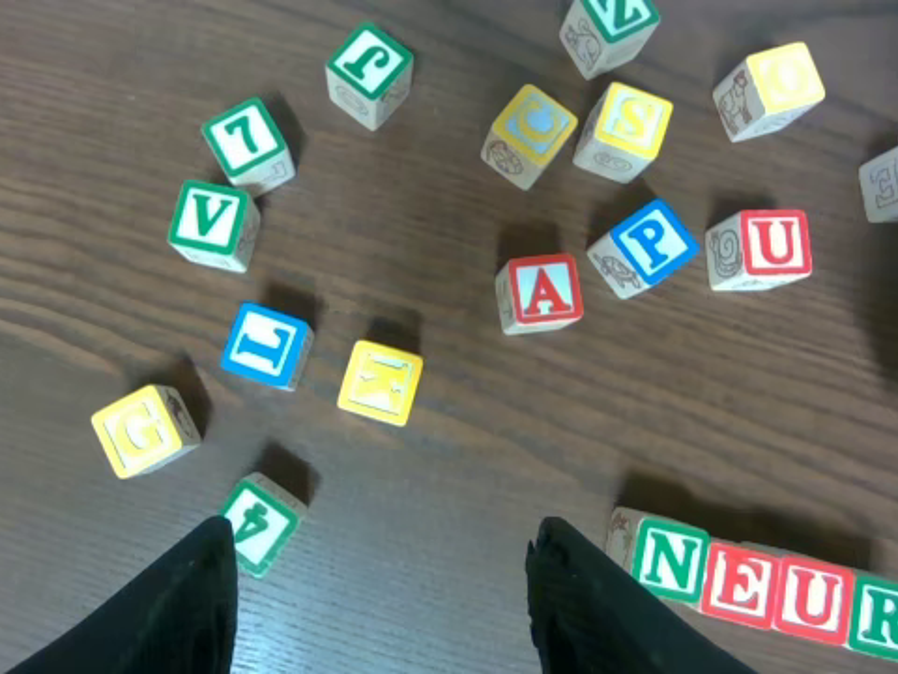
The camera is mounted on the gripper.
gap fingertips the pale wooden cube located at (758, 244):
25cm.
the yellow-faced cube located at (146, 433) distance (gripper tips):
18cm.
